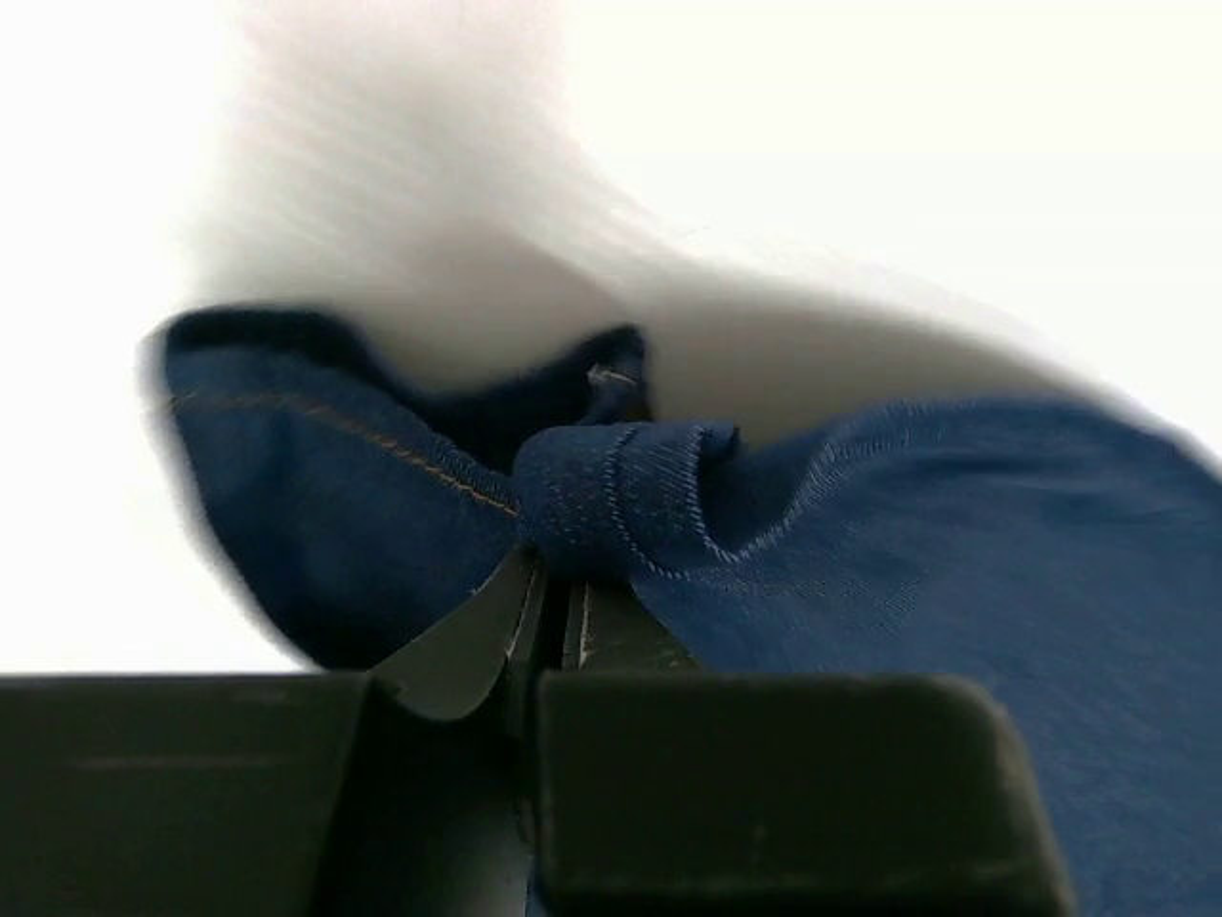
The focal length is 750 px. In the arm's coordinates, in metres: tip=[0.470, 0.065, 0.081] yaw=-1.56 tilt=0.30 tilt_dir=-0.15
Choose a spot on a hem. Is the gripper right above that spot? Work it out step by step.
Hem: at (621, 501)
Where the gripper would land: (567, 414)
Error right in the image ≈ 0.009 m
Error up in the image ≈ 0.023 m, ignoring height (the point only appears below the landing spot because of the viewpoint)
Image right, in the arm's axes = (cos(yaw), sin(yaw)) = (cos(-1.56), sin(-1.56)) = (0.011, -1.000)
Image up, in the arm's axes = (-sin(yaw), cos(yaw)) = (1.000, 0.011)
Move = error right · image right + error up · image up = 0.009 · (0.011, -1.000) + 0.023 · (1.000, 0.011) = (0.023, -0.009) m
New position = tip + move = (0.470, 0.065) + (0.023, -0.009) = (0.493, 0.056) m
Length of the move = √(0.023² + (-0.009)²) = 0.025 m
Lined up (within 0.02 m)? 0.025 ≥ 0.02, so no
